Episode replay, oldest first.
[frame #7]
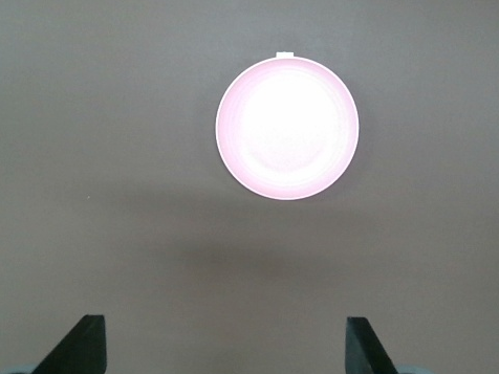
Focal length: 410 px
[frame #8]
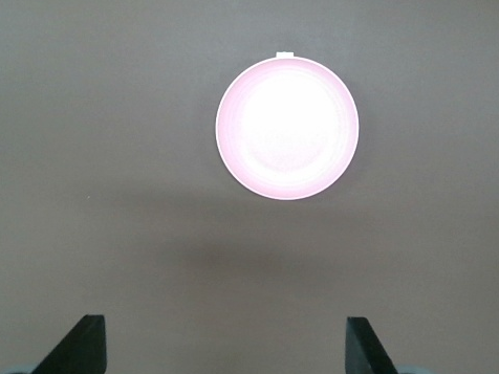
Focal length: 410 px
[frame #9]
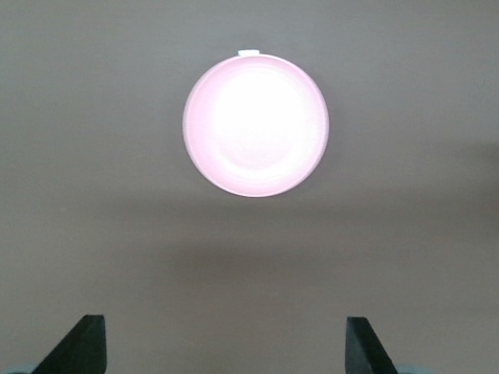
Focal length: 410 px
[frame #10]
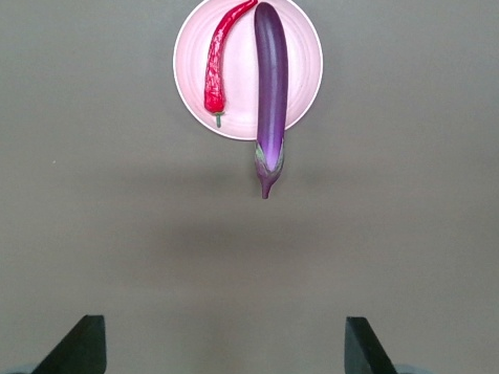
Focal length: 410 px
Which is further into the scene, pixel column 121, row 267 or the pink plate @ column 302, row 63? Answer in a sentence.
The more distant is pixel column 121, row 267.
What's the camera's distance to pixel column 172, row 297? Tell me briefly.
Maybe 64.3 cm.
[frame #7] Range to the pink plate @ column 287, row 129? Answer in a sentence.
Its depth is about 57.6 cm.
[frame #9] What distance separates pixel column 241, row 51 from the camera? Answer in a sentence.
It's 56.0 cm away.
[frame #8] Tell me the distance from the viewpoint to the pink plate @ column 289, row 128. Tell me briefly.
Maybe 57.6 cm.
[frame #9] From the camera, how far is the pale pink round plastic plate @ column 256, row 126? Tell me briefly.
Estimated at 57.9 cm.
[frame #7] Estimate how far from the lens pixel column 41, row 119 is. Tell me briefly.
58.9 cm or so.
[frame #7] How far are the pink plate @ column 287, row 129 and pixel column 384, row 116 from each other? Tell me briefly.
Estimated: 13.8 cm.
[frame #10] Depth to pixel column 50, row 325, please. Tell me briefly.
Around 65.3 cm.
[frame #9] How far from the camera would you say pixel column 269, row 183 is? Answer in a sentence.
I'd estimate 58.4 cm.
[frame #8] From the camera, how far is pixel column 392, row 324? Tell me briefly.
Depth: 62.7 cm.
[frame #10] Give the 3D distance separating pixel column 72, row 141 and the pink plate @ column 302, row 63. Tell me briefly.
Close to 34.0 cm.
